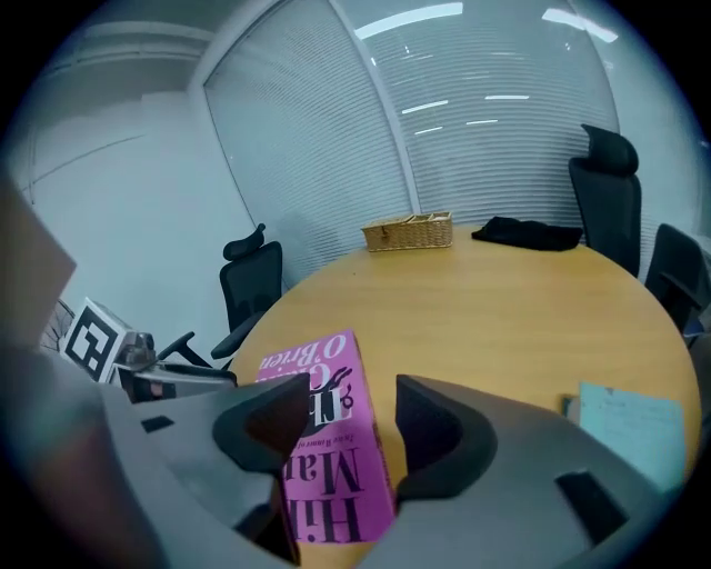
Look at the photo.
**What's the distance from my viewpoint to the spot at (343, 356)? Use a full sentence.**
From the viewpoint of this photo, the spot at (343, 356) is 20.7cm away.

**Please identify which of the spot at (382, 400) and the spot at (336, 221) is nearest the camera. Use a full sentence.**
Checking the spot at (382, 400) against the spot at (336, 221), the one with less depth is the spot at (382, 400).

**What's the distance to the spot at (426, 316) from the camera position? Use a full sentence.**
The spot at (426, 316) lies at roughly 26.4cm from the camera.

**Which is the more distant of the spot at (408, 157) and the spot at (258, 295)? Use a full sentence.**
In terms of distance to the camera, between the spot at (408, 157) and the spot at (258, 295) the larger belongs to the spot at (258, 295).

**what is distance of the spot at (481, 153) to the camera
Use a full sentence.**
The depth of the spot at (481, 153) is 43.6cm.

**Length of the straight line joining the spot at (258, 295) and the spot at (481, 153)? Use a full sentence.**
distance from the spot at (258, 295) to the spot at (481, 153) is roughly 120.0cm

